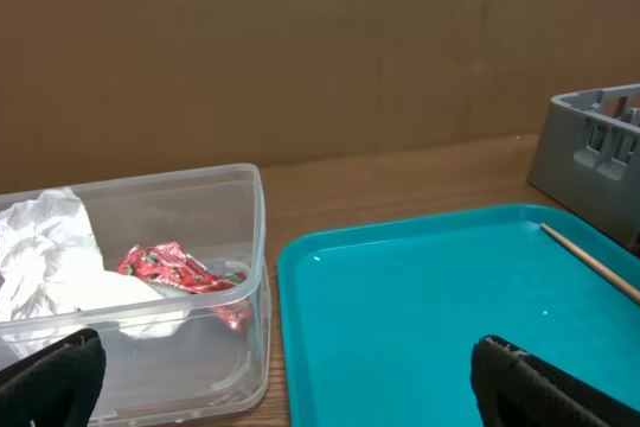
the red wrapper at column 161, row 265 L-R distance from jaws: Left by 12 cm.
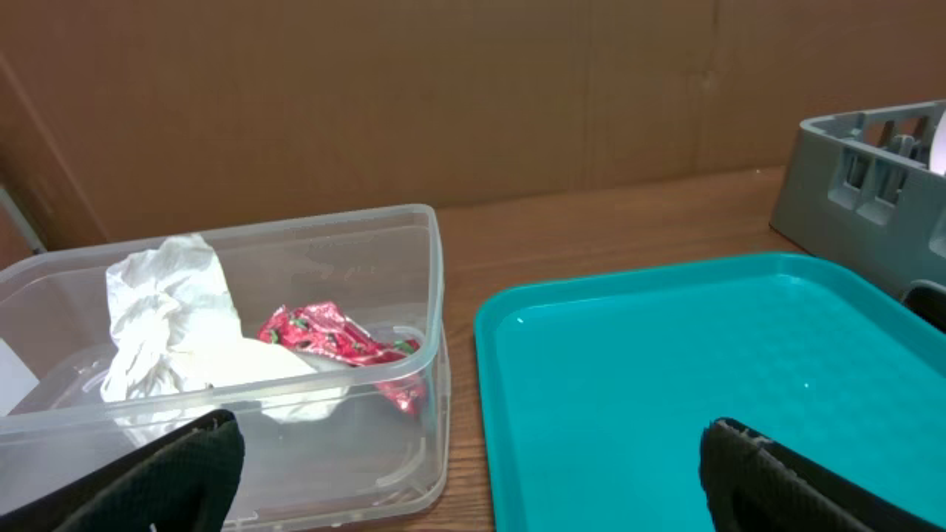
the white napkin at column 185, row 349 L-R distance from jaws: Left by 19 cm.
